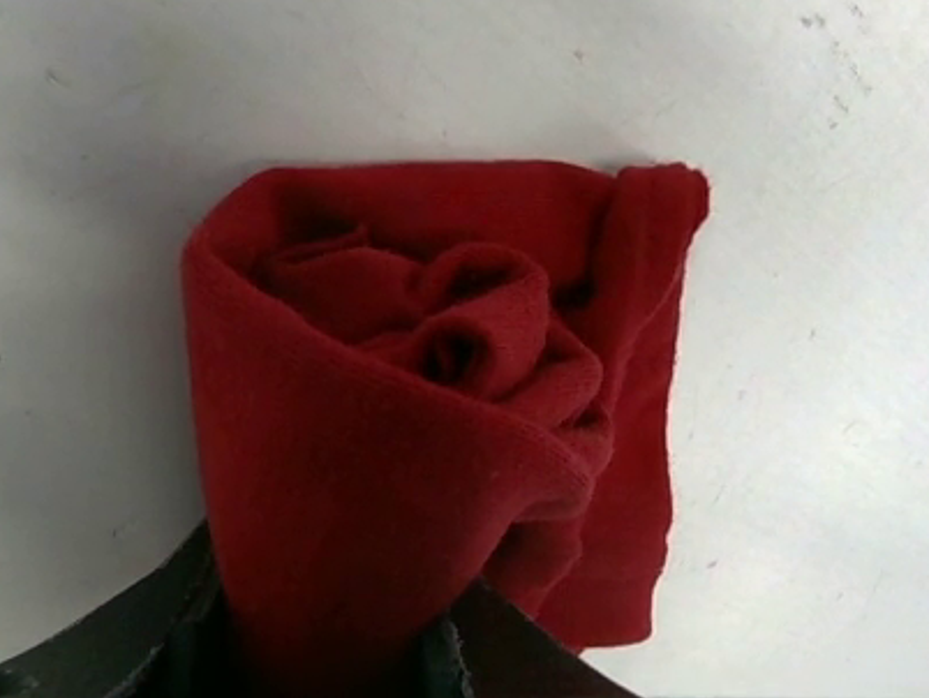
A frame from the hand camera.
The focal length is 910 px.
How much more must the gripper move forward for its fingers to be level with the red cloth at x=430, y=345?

5 millimeters

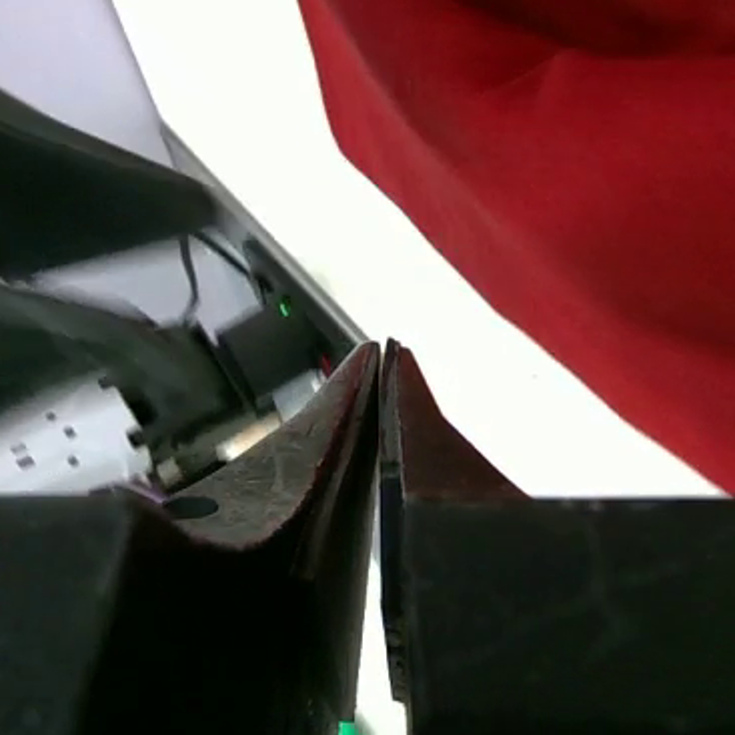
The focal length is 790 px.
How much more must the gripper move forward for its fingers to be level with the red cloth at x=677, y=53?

44 millimeters

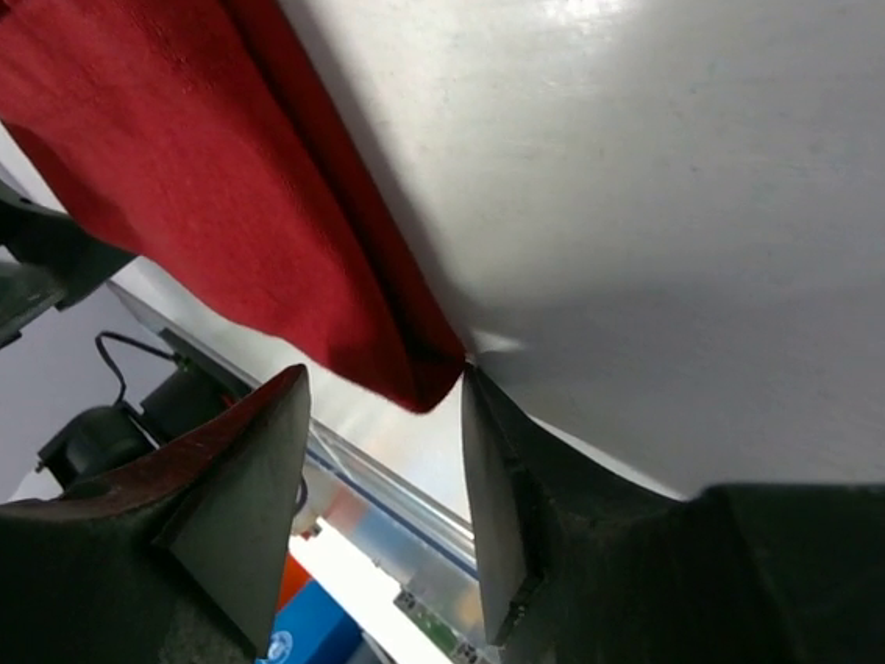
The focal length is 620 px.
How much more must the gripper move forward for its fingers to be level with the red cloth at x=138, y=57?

29 millimeters

